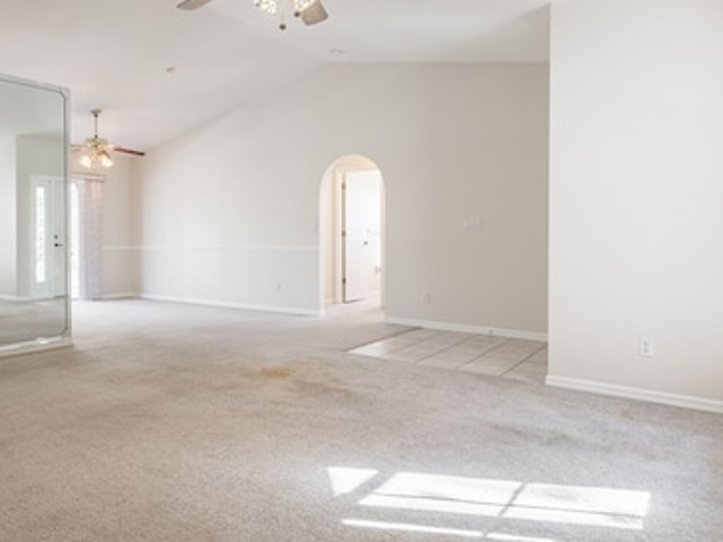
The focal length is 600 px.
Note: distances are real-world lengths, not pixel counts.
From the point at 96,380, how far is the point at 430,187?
450 cm

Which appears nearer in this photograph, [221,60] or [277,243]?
[221,60]

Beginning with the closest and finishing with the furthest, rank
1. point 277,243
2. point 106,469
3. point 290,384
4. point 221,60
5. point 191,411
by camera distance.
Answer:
point 106,469
point 191,411
point 290,384
point 221,60
point 277,243

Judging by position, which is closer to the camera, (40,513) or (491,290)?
(40,513)

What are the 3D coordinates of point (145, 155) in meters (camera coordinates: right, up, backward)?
(-3.72, 1.98, -9.73)

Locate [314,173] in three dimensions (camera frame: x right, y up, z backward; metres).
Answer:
(-0.68, 1.35, -8.17)

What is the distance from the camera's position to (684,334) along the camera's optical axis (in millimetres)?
4442

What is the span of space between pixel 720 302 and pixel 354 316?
458 centimetres

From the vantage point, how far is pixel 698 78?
14.0 feet

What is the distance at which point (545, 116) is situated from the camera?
6.75 m

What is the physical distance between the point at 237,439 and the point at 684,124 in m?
3.53

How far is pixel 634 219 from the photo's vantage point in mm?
4483

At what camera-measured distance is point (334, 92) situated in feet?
25.9

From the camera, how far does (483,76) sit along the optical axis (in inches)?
273

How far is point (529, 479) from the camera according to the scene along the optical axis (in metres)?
3.08

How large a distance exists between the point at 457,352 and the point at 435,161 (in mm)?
2446

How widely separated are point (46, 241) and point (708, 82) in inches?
227

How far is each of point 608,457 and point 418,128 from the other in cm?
482

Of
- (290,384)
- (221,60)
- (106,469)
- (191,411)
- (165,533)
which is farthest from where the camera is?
(221,60)

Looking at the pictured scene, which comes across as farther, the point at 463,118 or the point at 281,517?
the point at 463,118

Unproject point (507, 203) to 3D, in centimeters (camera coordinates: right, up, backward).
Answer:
(156, 77, -699)

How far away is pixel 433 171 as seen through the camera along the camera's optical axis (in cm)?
735

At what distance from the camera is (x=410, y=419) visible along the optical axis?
3864mm
